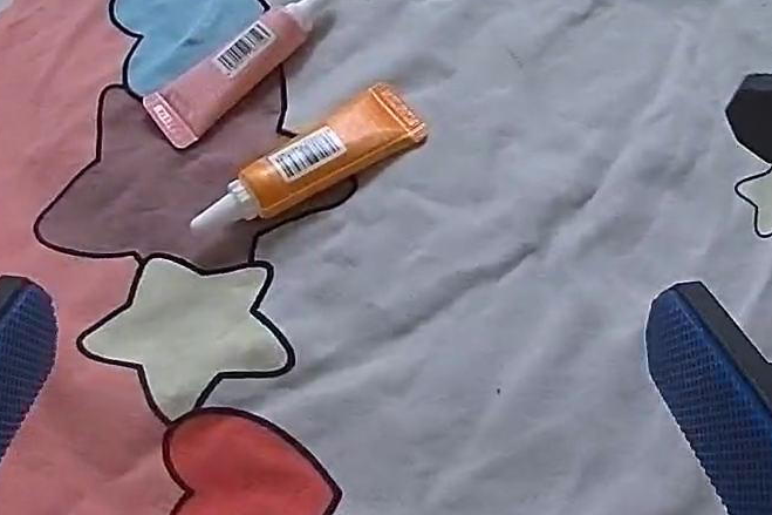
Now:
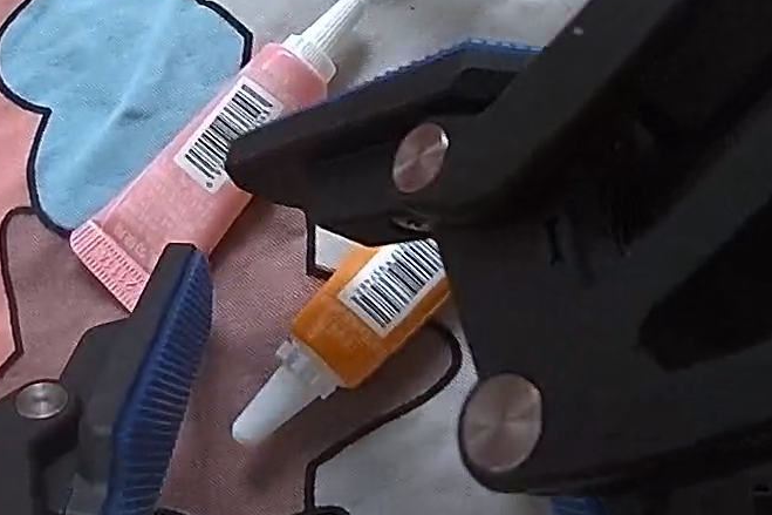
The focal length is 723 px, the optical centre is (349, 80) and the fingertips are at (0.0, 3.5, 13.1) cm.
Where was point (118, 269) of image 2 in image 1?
[167, 118]
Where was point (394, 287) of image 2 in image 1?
[300, 157]
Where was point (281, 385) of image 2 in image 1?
[227, 201]
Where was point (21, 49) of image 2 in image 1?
[130, 2]
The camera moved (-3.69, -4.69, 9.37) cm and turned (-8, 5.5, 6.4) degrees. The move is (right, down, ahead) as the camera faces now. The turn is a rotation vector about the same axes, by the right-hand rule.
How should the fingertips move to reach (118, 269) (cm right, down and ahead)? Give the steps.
Same point in image 1: (167, 118)
Lens distortion: large, but it mostly cancels out here
Corrected for the turn = (167, 118) rotated by (8, -5.5, -6.4) degrees = (91, 41)
Shift in y = 41 − 269 = -228 px
Pixels from centre = 41 − 80 = -39 px
Depth = (focal length × move down − pixels from centre × move ahead) / shift = (723 × (-4.69) − (-39) × 9.37) / (-228) = (-3390.87 − (-365.43)) / (-228) = -3025.44 / (-228) = 13.3 cm
Right of the camera ≈ -4.5 cm
Down from the camera ≈ 3.7 cm
From the fingertips = (right, down, depth) − fingertips = (-4.5, 3.7, 13.3) − (0.0, 3.5, 13.1) = (-4.5, 0.2, 0.2) cm
Between the fingers? maybe
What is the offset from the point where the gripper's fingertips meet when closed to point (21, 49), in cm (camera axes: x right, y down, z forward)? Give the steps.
Same point in image 1: (130, 2)
Lens distortion: large, but it mostly cancels out here
Corrected for the turn = (130, 2) rotated by (8, -5.5, -6.4) degrees = (32, -76)
Shift in y = -76 − 49 = -125 px
Pixels from centre = -76 − 80 = -156 px
Depth = (focal length × move down − pixels from centre × move ahead) / shift = (723 × (-4.69) − (-156) × 9.37) / (-125) = (-3390.87 − (-1461.72)) / (-125) = -1929.15 / (-125) = 15.4 cm
Right of the camera ≈ -7.5 cm
Down from the camera ≈ -0.7 cm
From the fingertips = (right, down, depth) − fingertips = (-7.5, -0.7, 15.4) − (0.0, 3.5, 13.1) = (-7.5, -4.2, 2.3) cm
Between the fingers? no
